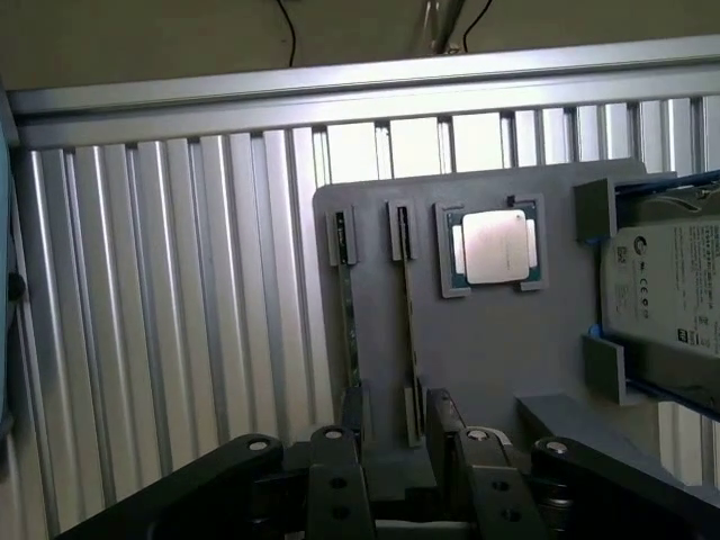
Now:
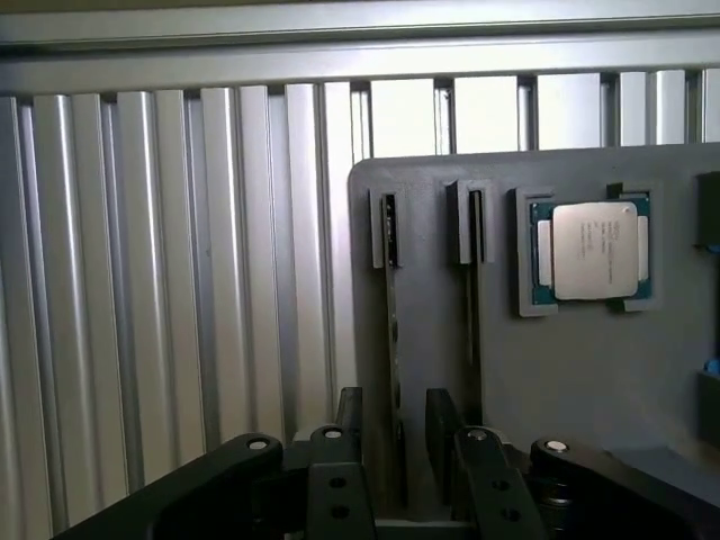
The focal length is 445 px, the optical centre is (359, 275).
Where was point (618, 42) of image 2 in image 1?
[512, 88]
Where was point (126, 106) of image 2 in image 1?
[145, 153]
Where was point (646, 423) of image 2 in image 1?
[546, 375]
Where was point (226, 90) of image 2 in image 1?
[219, 137]
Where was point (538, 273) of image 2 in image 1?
[455, 265]
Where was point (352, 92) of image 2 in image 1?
[314, 134]
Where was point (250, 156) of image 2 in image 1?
[239, 187]
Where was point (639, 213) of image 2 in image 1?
[527, 217]
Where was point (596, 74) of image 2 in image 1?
[497, 113]
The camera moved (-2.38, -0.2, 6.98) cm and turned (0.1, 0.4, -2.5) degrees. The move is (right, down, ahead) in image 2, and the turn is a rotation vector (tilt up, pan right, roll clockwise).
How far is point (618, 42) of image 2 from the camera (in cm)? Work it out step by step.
Match in image 1: (512, 88)
Lens distortion: small
Without the rotation = (512, 88) rotated by (-0.1, -0.4, 2.5) degrees = (516, 96)
Shift in x = 516 - 618 = -102 px
Pixels from centre = 516 - 359 = 157 px
Depth = (focal length × move right - pixels from centre × move ahead) / shift = (445 × (-2.38) - 157 × 6.98) / (-102) = (-1059.1 - 1095.86) / (-102) = -2154.96 / (-102) = 21.1 cm
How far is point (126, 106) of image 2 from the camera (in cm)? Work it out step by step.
Match in image 1: (145, 153)
Lens distortion: small
Without the rotation = (145, 153) rotated by (-0.1, -0.4, 2.5) degrees = (147, 144)
Shift in y = 144 - 106 = 38 px
Pixels from centre = 144 - 275 = -131 px
Depth = (focal length × move down - pixels from centre × move ahead) / shift = (445 × (-0.2) - (-131) × 6.98) / 38 = (-89 - (-914.38)) / 38 = 825.38 / 38 = 21.7 cm
